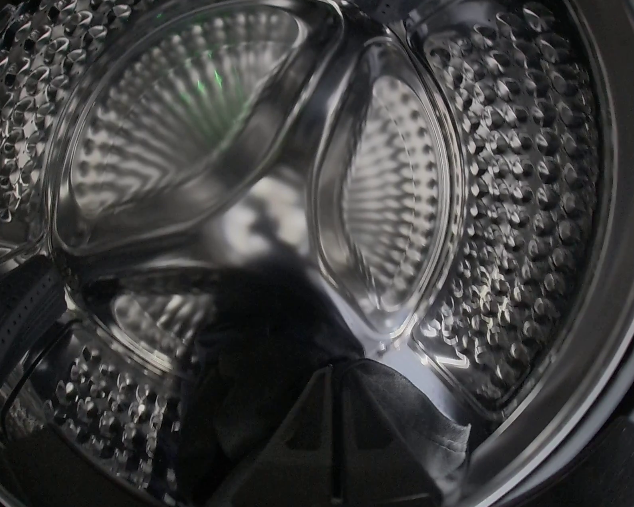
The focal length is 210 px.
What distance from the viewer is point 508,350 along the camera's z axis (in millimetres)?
157

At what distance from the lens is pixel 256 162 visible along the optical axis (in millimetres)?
162

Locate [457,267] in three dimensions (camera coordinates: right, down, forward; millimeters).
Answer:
(189, 18, 244)

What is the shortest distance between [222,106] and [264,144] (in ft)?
0.174

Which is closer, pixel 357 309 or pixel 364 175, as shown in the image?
pixel 364 175

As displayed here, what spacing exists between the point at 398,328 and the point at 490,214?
20.4cm

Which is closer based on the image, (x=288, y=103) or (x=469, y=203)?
(x=288, y=103)

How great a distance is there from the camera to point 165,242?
17.0cm

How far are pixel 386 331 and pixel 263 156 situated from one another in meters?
0.271

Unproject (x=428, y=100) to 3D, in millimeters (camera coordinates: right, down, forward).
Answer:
(129, -185, 193)

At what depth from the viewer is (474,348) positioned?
7.85 inches

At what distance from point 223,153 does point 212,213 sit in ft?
0.170

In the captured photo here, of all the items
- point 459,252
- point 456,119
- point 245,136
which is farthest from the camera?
point 459,252

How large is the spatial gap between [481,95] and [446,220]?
16.4 cm

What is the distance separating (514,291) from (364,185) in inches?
7.92

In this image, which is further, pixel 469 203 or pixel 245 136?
pixel 469 203

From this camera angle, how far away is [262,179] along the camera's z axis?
0.544 feet

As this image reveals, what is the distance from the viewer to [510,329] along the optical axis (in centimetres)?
16.2

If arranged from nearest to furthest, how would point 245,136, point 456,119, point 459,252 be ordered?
point 245,136 → point 456,119 → point 459,252

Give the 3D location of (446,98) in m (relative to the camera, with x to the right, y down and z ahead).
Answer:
(0.149, -0.186, 0.184)

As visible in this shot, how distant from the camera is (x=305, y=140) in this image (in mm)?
168

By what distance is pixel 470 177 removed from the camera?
0.213m

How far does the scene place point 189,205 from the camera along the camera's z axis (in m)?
0.164
